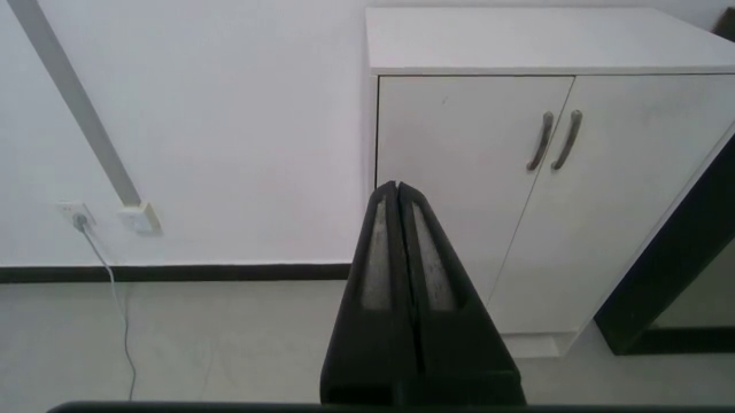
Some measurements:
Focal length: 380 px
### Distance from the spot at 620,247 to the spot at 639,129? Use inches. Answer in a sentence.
The actual distance between the spot at 639,129 and the spot at 620,247 is close to 9.7 in.

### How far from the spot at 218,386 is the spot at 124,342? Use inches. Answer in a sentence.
The real-world distance between the spot at 124,342 and the spot at 218,386 is approximately 11.4 in.

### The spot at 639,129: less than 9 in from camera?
no

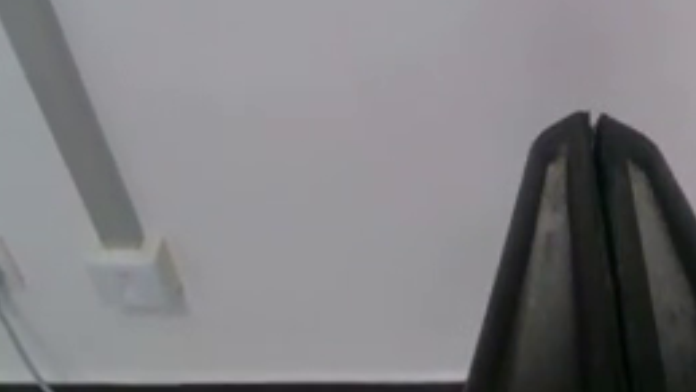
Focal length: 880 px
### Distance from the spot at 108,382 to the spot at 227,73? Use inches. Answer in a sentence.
The actual distance between the spot at 227,73 and the spot at 108,382 is close to 18.4 in.

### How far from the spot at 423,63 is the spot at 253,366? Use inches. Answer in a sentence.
The real-world distance between the spot at 253,366 and the spot at 423,63 is approximately 17.6 in.

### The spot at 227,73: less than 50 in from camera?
yes

